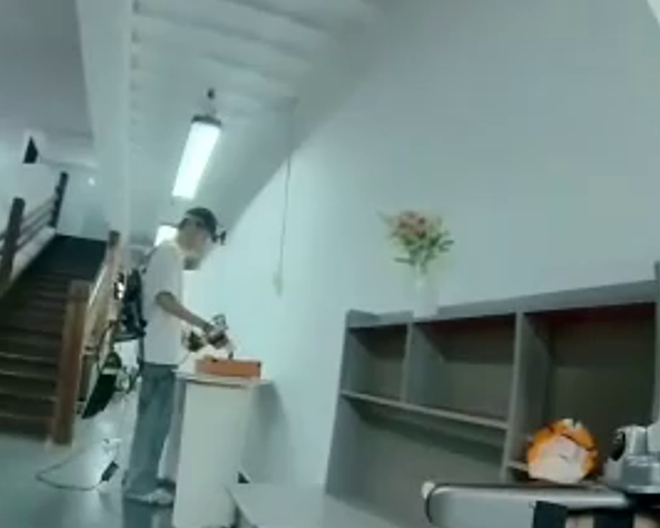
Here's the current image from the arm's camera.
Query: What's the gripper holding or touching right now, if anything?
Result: I can't see the gripper clearly enough to tell whether it's holding or touching anything.
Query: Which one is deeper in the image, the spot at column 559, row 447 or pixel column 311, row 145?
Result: pixel column 311, row 145
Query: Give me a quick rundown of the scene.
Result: Tilted indoor view with a grey shelf unit on the right, a vase of flowers on top of it and a round orange and white object near its lower right. On the left, a person in a cap stands at a white stand with an orange-brown box on it, handling some equipment. A staircase with wooden railings is behind them, and a tube light hangs overhead.
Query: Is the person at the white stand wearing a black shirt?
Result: No, the shirt is white.
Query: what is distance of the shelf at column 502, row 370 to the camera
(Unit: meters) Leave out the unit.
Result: 0.84
